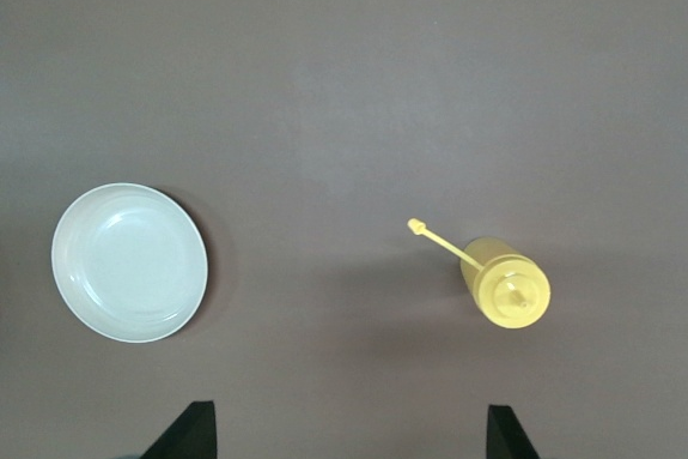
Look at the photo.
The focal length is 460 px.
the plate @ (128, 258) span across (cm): 19.7
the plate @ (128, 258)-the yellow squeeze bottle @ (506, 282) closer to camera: yellow squeeze bottle
